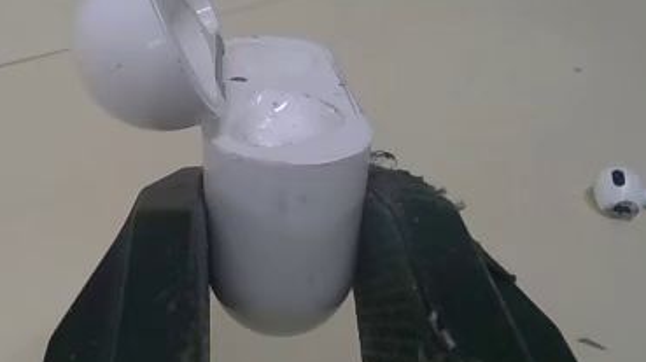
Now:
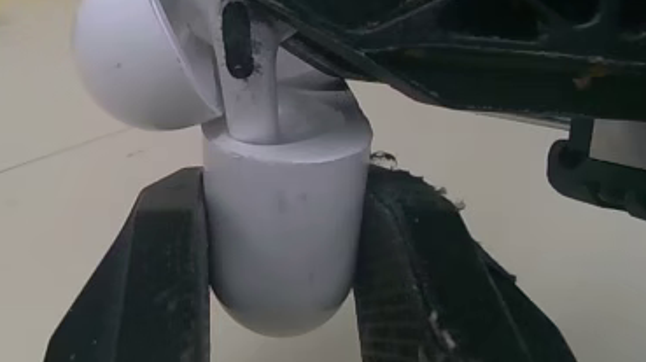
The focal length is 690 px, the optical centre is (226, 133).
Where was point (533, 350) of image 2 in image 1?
on the gripper
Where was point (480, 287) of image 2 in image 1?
on the gripper
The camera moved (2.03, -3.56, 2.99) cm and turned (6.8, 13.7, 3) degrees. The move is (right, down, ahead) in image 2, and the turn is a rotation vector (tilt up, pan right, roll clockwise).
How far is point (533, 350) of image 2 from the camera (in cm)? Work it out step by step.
Same point in image 1: it moves with the camera, so can't triangulate
Depth by eye ≈ 6.3 cm
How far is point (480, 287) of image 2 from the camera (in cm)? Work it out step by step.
Same point in image 1: it moves with the camera, so can't triangulate
Depth by eye ≈ 6.7 cm
